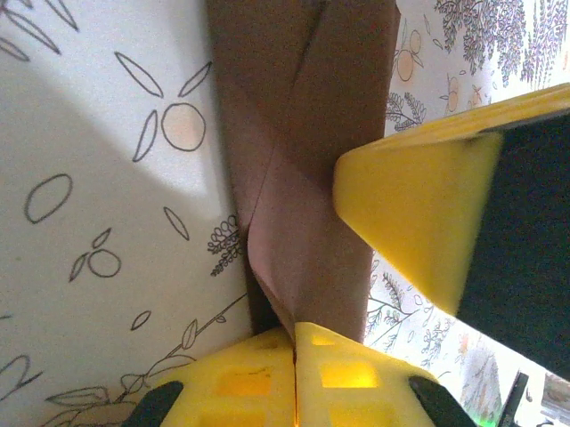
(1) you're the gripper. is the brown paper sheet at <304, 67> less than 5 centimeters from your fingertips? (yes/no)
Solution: no
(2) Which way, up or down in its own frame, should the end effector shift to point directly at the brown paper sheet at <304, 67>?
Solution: up
